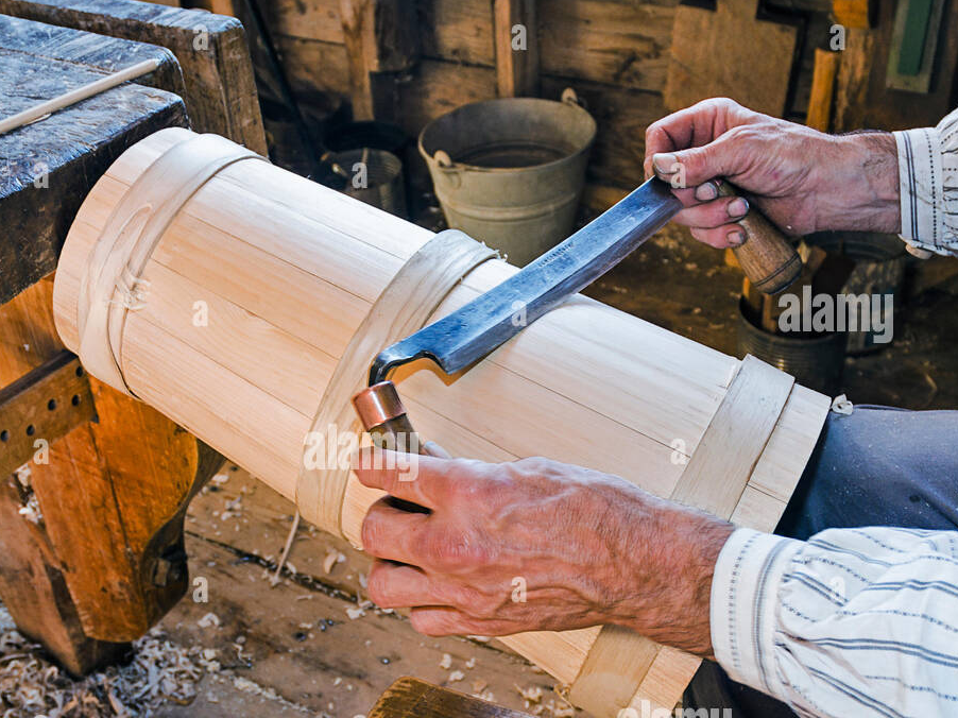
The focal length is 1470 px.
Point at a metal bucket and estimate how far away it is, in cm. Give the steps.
Pixel: (511, 171)
Opposite edges: (428, 165), (585, 174)
Apparent size = √((585 - 428)² + (174 - 165)²) = 157 px
Real size ≈ 24.1 cm
Distance from the camera = focal length · real size / apparent size = 1470 · 24.1 / 157 = 225.6 cm
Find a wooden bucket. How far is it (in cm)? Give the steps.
Pixel: (364, 278)
Opposite edges: (71, 228), (779, 515)
Apparent size = √((779 - 71)² + (515 - 228)²) = 764 px
Real size ≈ 58.1 cm
Distance from the camera = focal length · real size / apparent size = 1470 · 58.1 / 764 = 111.8 cm
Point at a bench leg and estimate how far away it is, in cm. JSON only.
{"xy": [71, 496], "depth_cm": 149.7}
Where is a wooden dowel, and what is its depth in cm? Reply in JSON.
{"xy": [41, 112], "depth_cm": 123.7}
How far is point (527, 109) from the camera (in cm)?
232.5
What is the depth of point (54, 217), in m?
1.202
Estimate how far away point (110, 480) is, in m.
1.461
